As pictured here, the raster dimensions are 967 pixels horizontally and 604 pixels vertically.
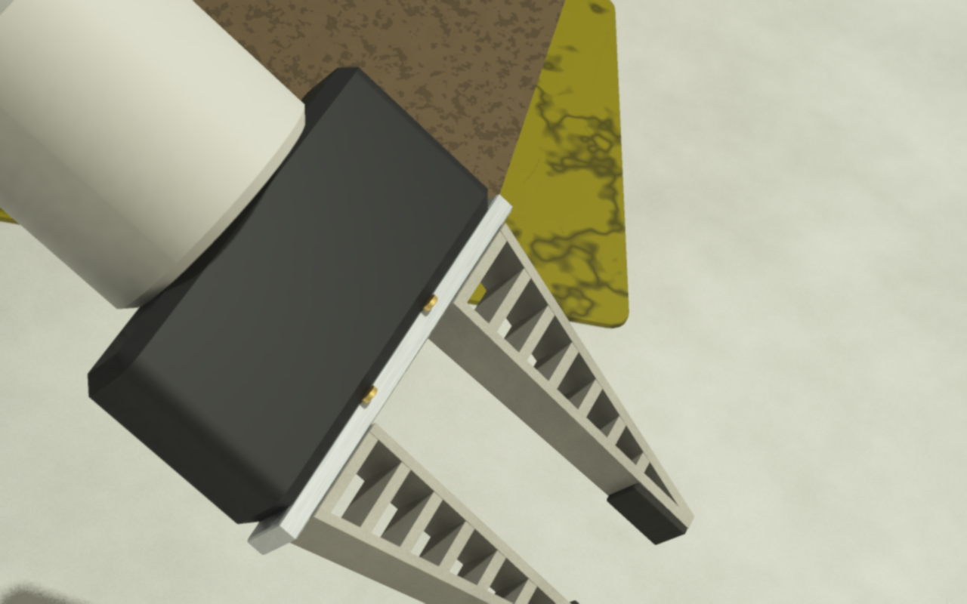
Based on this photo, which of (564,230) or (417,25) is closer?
(417,25)

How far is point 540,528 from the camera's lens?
746 millimetres

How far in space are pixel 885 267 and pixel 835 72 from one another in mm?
124

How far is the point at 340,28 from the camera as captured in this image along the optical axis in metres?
0.74

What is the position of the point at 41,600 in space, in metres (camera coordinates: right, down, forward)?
(-0.142, 0.096, 0.677)

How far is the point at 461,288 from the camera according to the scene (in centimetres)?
55.8

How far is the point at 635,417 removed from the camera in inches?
31.22

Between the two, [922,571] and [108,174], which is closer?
[108,174]

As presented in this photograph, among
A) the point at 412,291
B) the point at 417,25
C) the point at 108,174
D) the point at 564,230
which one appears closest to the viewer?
the point at 108,174

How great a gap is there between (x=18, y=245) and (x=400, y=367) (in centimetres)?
28.5

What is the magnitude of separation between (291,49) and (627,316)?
175mm

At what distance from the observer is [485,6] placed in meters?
0.72

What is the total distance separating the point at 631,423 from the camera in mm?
578

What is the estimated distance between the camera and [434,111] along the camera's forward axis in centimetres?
76.1

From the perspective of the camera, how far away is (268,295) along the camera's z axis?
519 millimetres

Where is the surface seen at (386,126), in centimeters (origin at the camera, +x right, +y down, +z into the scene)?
(-2.6, -4.6, 55.7)

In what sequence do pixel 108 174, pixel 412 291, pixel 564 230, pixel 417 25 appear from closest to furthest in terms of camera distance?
1. pixel 108 174
2. pixel 412 291
3. pixel 417 25
4. pixel 564 230

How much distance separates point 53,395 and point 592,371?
24.1 cm

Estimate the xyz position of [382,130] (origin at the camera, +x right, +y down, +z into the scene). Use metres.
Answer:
(-0.027, -0.045, 0.556)

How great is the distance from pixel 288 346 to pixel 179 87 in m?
0.07

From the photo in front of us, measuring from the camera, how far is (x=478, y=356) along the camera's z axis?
566 mm

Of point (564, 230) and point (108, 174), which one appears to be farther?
point (564, 230)

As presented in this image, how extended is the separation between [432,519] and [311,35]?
255 millimetres
